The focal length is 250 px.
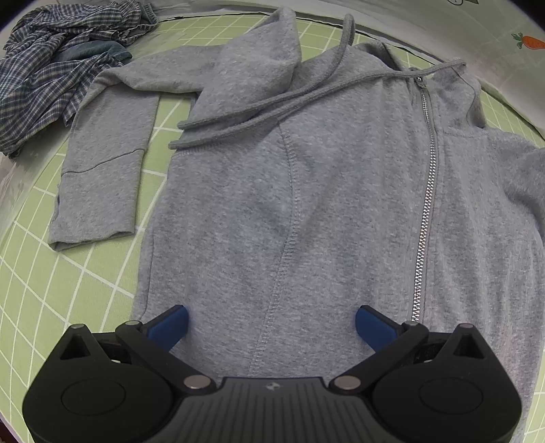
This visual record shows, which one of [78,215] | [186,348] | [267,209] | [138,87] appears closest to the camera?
[186,348]

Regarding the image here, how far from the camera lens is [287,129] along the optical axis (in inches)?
6.99

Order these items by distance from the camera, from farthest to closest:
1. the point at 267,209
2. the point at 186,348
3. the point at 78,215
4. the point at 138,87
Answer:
the point at 138,87 → the point at 78,215 → the point at 267,209 → the point at 186,348

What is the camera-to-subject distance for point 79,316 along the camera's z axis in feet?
0.53

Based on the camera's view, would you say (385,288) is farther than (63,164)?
No

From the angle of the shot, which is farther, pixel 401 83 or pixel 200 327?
pixel 401 83

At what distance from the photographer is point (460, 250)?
160 millimetres

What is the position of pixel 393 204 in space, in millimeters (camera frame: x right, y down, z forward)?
(84, -31, 161)

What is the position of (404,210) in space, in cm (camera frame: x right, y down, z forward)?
(9.3, -2.7, 16.1)

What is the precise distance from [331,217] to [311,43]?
27.1 cm

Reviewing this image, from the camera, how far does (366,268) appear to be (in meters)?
0.15

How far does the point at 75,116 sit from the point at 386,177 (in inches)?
13.10

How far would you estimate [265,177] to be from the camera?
6.66 inches

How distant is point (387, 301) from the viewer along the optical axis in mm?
146

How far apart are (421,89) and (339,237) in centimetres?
20.4

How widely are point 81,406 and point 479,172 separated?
0.982 feet

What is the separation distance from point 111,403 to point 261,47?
0.891ft

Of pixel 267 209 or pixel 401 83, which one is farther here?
pixel 401 83

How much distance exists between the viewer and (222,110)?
0.573ft

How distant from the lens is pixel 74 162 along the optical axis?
202 mm

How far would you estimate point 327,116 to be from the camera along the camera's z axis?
0.18 meters

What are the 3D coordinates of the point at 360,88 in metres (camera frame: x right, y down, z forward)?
(0.081, -0.146, 0.188)

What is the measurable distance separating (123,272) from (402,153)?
0.771ft
